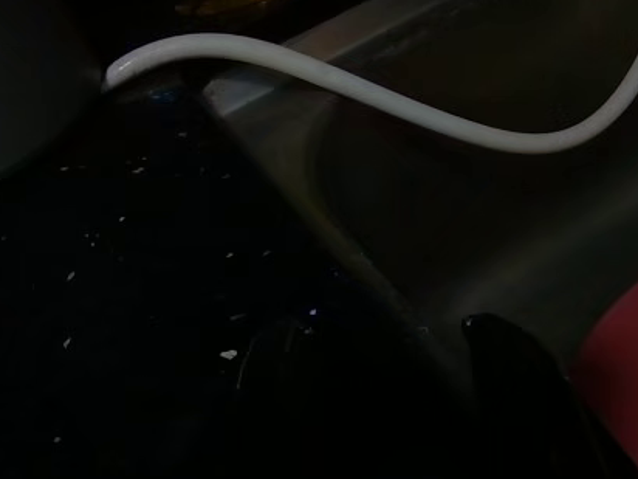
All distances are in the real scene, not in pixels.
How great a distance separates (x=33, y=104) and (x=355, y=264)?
0.148 m

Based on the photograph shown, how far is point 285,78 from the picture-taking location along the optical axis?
11.93 inches

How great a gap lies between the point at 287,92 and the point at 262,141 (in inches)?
1.34

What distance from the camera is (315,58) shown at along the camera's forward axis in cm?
30.3

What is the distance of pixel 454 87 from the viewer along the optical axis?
0.339 meters

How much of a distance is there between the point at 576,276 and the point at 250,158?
278mm

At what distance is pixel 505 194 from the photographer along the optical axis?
1.284ft

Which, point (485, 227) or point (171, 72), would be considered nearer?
point (171, 72)

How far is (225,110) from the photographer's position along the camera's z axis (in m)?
0.300

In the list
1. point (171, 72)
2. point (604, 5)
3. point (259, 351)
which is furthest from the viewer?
point (604, 5)

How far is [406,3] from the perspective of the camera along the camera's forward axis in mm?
316

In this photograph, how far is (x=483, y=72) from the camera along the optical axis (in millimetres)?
343

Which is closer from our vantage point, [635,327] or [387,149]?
[635,327]

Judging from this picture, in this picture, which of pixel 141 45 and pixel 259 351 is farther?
pixel 141 45

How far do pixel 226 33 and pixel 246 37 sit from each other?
0.091 feet

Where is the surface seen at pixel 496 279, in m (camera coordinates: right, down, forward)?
(0.115, 0.026, 0.406)

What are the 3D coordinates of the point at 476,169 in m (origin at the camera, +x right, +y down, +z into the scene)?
(0.093, -0.041, 0.371)

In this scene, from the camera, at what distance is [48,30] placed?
0.814 feet

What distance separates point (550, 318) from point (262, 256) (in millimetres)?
275

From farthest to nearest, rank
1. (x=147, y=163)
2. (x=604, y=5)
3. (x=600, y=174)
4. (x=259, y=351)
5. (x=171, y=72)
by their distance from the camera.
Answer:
1. (x=600, y=174)
2. (x=604, y=5)
3. (x=171, y=72)
4. (x=147, y=163)
5. (x=259, y=351)

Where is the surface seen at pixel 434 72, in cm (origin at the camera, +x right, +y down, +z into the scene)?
(6.0, -8.7, 32.9)

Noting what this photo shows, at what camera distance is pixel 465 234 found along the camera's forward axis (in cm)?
38.8

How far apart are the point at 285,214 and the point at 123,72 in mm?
133
